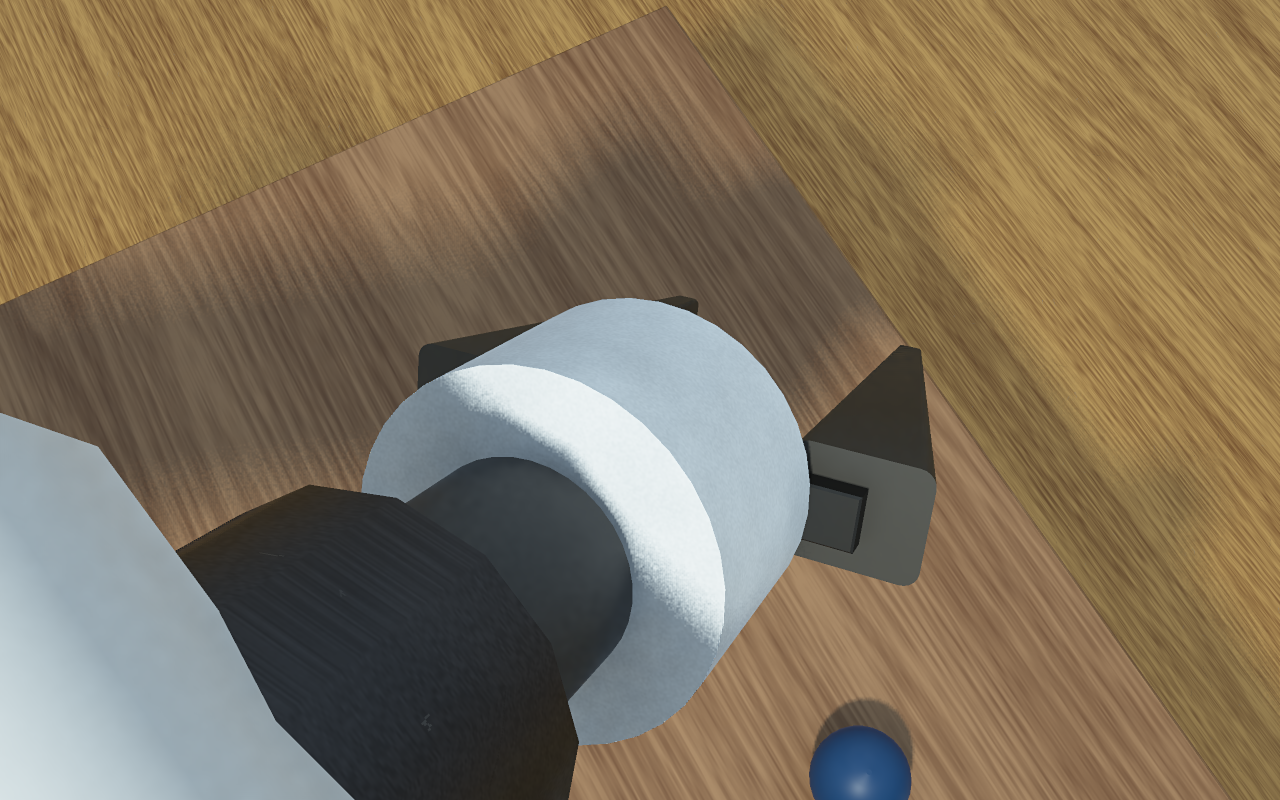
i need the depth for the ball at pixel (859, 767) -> 47.8 cm
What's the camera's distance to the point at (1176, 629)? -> 136.3 cm
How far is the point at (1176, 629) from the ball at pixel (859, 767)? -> 102.2 cm
